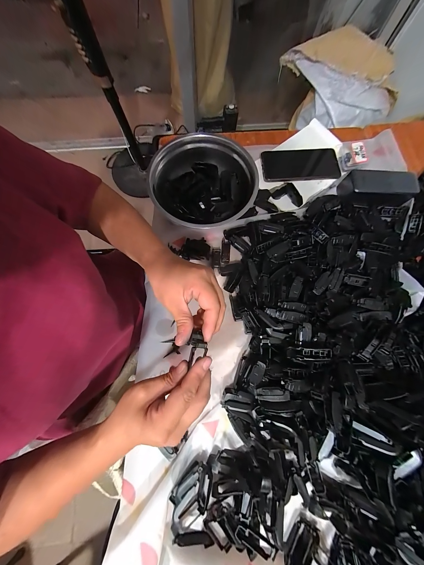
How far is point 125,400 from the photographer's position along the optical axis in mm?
195

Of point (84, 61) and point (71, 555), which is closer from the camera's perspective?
point (84, 61)

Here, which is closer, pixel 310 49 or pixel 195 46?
pixel 310 49

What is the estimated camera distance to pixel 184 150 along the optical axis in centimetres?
38.7

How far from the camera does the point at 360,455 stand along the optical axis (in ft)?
0.880

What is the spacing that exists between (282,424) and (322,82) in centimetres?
119.0

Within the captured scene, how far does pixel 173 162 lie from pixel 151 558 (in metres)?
0.604

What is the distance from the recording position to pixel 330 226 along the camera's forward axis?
358 millimetres

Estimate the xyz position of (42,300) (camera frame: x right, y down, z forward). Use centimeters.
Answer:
(-16.3, 1.8, 18.5)

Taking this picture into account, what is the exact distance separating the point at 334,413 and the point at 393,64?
1116mm

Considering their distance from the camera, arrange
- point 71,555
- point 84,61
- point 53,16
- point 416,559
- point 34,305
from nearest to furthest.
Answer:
point 34,305 < point 416,559 < point 53,16 < point 84,61 < point 71,555

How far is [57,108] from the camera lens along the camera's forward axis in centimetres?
136.6

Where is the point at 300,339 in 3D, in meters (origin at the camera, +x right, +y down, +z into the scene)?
(0.138, 0.089, 0.300)

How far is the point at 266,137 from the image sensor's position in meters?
0.452

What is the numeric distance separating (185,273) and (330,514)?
1.322ft

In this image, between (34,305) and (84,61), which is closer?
(34,305)

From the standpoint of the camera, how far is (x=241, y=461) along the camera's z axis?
28.5 cm

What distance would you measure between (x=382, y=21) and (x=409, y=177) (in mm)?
952

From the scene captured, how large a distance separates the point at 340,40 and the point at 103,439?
47.96 inches

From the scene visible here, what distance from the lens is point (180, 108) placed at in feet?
3.867

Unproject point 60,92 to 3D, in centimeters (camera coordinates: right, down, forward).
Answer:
(-102.8, -128.9, 130.8)

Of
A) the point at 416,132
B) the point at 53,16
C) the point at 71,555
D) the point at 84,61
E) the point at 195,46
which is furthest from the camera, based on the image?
the point at 195,46

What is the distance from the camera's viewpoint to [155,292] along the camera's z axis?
22.2 cm
